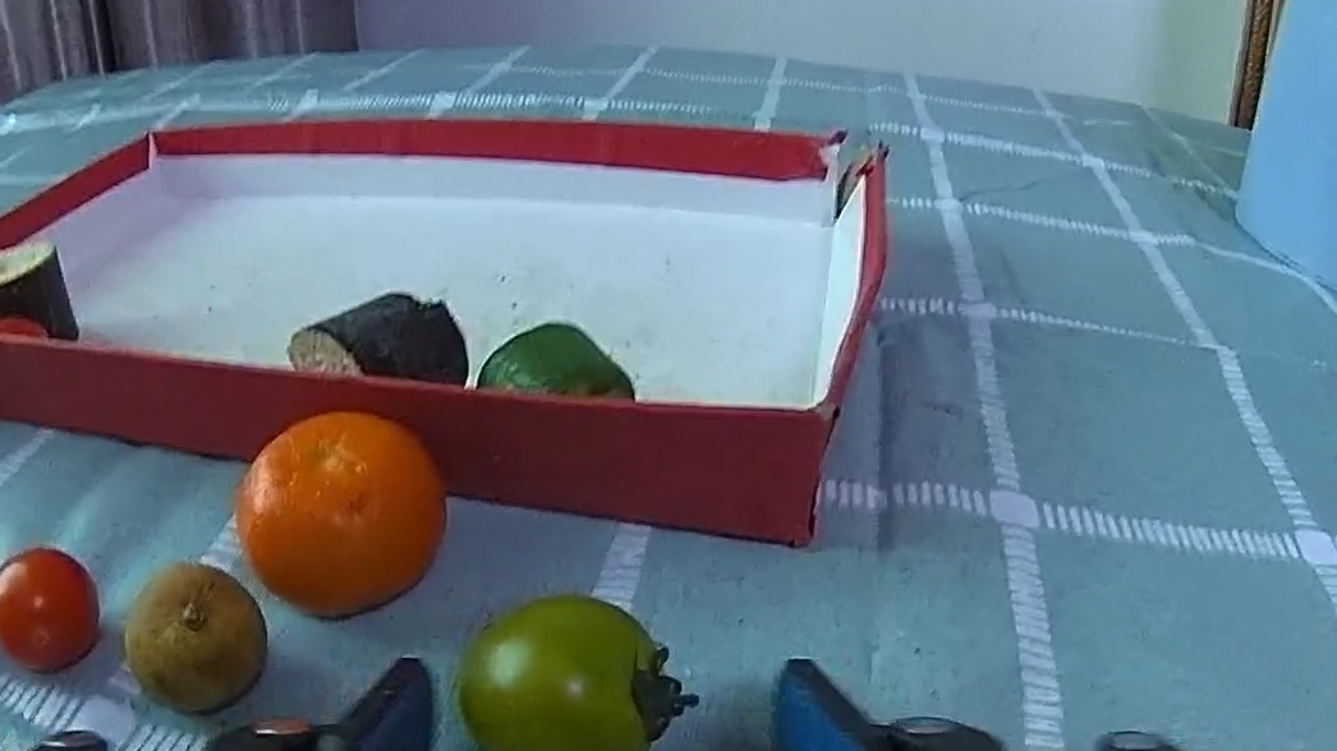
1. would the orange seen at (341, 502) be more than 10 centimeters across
no
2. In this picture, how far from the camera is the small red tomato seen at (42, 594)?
17.3 centimeters
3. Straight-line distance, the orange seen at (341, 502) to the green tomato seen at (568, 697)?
6.6 centimeters
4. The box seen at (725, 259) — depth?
32.7 centimeters
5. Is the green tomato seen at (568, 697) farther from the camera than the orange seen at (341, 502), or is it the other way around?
the orange
